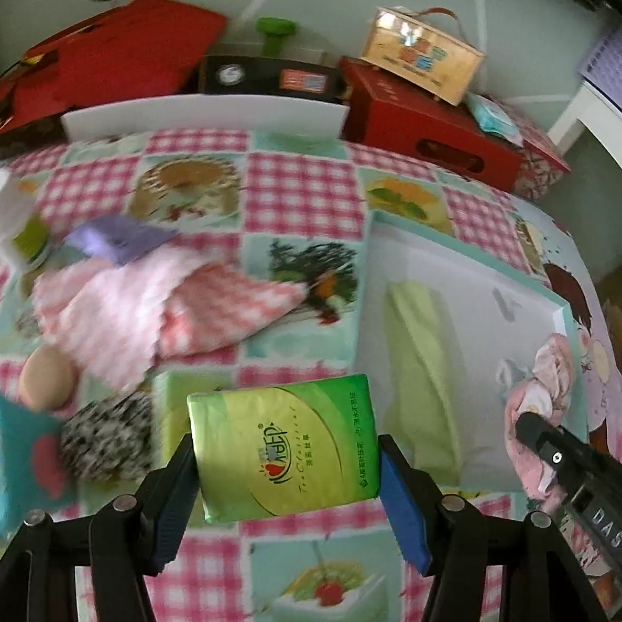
<question>Which way, right or left in the image, would the white bottle at (x=25, y=230) be shoved if the green tissue pack at (x=293, y=448) were pushed straight into it?</question>
<answer>left</answer>
<question>Horizontally speaking, is the white bottle at (x=25, y=230) between the green tissue pack at (x=293, y=448) and the right edge of the image?</question>
<answer>no</answer>
<question>Suppose the pink checked towel at (x=174, y=302) and a cup placed at the exact middle of the image trade positions. Which way does the cup travel, left or right?</question>
<answer>left</answer>
<question>Which of the green tissue pack at (x=293, y=448) or the pink checked towel at (x=174, y=302) could be photographed in full against the smaller backdrop?</question>
<answer>the green tissue pack</answer>
<question>From a fixed spot the same distance from both, which of the pink checked towel at (x=174, y=302) or the green tissue pack at (x=293, y=448) would need less zoom to fill the frame?</question>
<answer>the pink checked towel</answer>
<question>Say the pink checked towel at (x=174, y=302) is blown leftward. Does it drift toward the edge or the middle of the image?</question>
<answer>the edge</answer>
